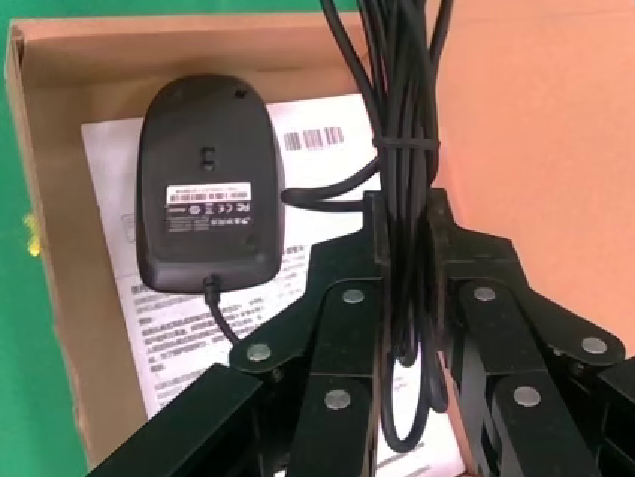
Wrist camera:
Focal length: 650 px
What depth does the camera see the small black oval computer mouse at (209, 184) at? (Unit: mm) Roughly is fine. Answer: 265 mm
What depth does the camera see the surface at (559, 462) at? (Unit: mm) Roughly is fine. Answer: 77 mm
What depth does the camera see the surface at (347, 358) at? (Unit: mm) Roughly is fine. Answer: 98 mm
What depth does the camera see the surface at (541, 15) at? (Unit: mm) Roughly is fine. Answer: 357 mm
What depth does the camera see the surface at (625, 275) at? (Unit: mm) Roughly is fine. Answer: 353 mm
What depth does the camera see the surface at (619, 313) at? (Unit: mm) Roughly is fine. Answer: 345 mm
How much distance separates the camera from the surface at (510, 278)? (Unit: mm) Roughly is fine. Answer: 119 mm
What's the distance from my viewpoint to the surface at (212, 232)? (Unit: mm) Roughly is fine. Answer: 262 mm
